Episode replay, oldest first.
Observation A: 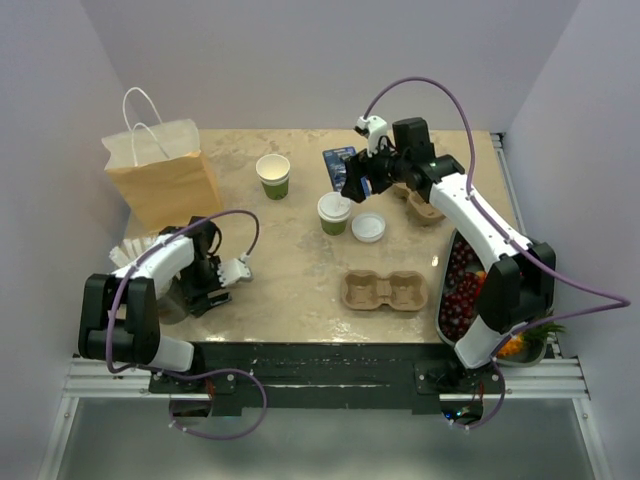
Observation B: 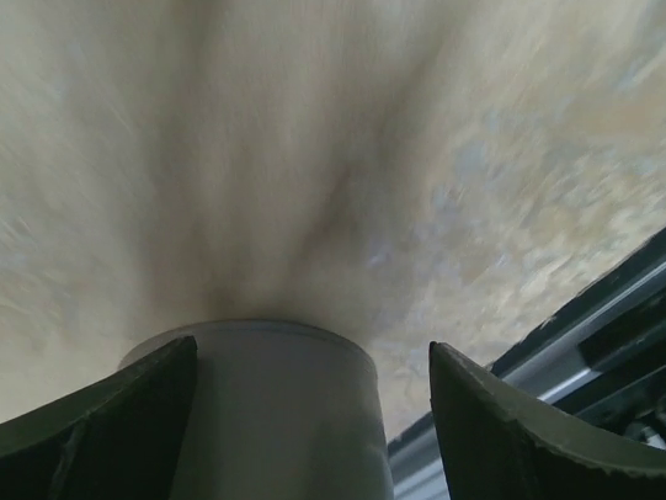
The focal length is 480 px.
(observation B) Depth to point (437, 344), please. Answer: 0.141 m
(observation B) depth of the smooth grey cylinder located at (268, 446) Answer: 0.130 m
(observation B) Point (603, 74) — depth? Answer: 0.104 m
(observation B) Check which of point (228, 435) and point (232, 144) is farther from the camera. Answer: point (228, 435)
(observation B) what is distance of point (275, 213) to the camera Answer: 0.129 m
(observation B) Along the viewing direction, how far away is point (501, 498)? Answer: 0.083 m
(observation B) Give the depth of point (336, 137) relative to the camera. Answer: 0.112 m
